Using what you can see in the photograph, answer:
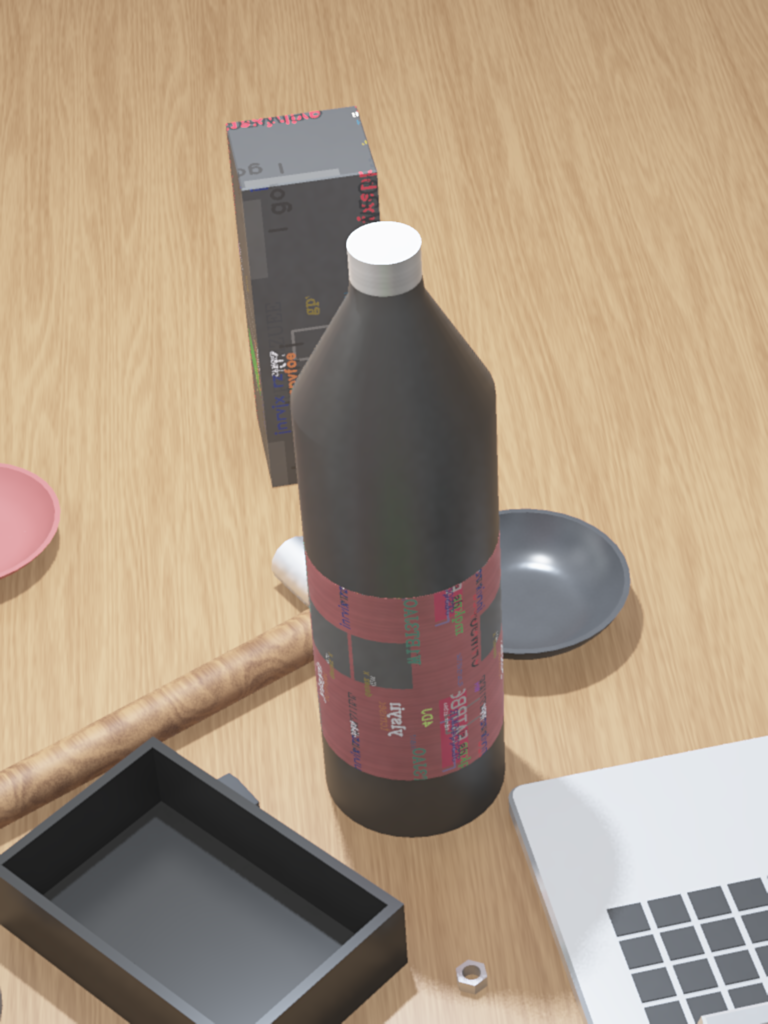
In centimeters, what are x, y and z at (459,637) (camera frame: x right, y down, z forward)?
(3.4, 5.6, 108.4)

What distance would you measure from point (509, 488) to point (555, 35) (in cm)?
49.3

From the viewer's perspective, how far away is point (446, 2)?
1.762m

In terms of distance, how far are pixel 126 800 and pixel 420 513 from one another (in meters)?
0.234

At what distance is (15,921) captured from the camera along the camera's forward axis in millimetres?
1116

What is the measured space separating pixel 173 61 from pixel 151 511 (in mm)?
486

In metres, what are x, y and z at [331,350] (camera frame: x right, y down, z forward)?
(-0.022, -0.067, 1.012)

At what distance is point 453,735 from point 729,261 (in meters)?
0.494

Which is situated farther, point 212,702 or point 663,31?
point 663,31

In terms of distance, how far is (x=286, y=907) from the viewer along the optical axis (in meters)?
1.127

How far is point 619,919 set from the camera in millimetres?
1099

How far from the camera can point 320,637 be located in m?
1.105

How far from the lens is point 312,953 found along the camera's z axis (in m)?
1.106

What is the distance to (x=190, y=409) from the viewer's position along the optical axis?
55.79 inches

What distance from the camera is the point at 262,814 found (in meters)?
1.120

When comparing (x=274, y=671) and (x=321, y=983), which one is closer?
(x=321, y=983)

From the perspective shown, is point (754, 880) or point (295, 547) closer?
point (754, 880)
